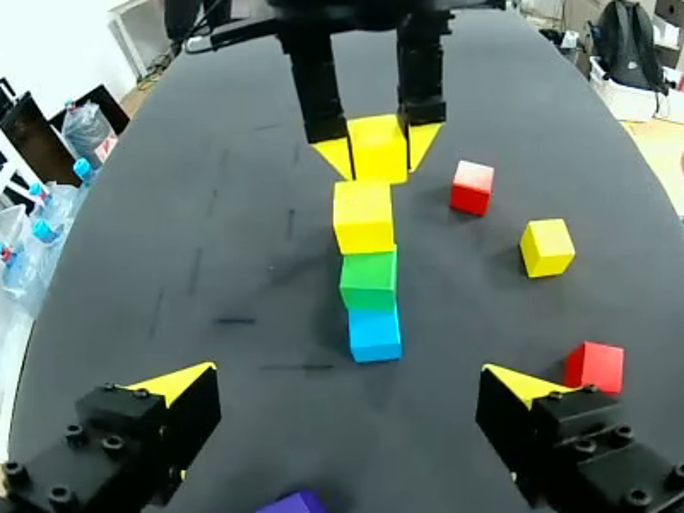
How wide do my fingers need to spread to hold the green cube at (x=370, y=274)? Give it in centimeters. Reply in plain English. The estimated width of the green cube at (x=370, y=274) is 3.0cm.
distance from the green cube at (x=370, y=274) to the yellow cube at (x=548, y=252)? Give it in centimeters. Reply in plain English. Measured in 3D, the distance from the green cube at (x=370, y=274) to the yellow cube at (x=548, y=252) is 12.7cm.
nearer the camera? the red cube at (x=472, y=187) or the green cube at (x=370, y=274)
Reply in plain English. For the red cube at (x=472, y=187) versus the green cube at (x=370, y=274), closer to the camera is the green cube.
